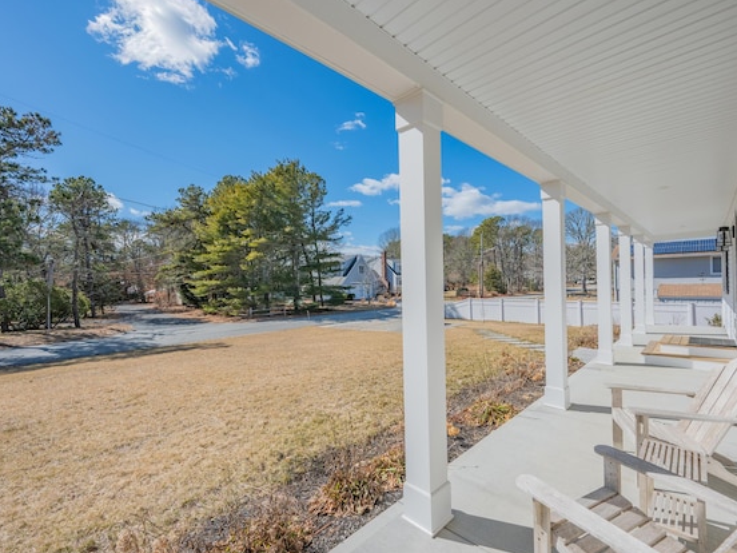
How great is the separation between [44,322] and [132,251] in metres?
11.6

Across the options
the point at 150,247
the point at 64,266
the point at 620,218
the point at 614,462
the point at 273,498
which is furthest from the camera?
the point at 150,247

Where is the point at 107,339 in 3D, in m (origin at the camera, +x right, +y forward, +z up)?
(-9.66, 13.08, -2.37)

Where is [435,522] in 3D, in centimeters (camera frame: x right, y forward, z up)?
(41, 207, -149)

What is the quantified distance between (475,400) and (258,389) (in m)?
3.56

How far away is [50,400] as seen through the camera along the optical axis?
582 cm

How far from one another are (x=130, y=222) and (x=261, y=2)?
27843mm

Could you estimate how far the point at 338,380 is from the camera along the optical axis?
634cm

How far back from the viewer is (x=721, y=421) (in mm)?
2100

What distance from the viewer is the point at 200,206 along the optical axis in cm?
2353

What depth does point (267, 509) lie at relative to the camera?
221 centimetres

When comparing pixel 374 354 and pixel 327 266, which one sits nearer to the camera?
pixel 374 354

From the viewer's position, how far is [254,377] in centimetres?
675

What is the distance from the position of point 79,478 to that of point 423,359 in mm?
3555

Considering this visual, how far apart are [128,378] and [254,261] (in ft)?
44.3

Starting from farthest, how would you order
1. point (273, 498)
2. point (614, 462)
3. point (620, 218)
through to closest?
point (620, 218)
point (273, 498)
point (614, 462)

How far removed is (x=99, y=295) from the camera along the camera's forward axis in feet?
72.4

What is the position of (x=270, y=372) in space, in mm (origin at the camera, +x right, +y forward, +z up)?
(-2002, 7147, -1965)

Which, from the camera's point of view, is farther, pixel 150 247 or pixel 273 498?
pixel 150 247

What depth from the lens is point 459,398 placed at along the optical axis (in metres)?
4.87

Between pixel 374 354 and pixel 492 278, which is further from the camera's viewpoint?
pixel 492 278

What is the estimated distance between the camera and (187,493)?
2914 millimetres

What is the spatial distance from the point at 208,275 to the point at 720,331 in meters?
23.8
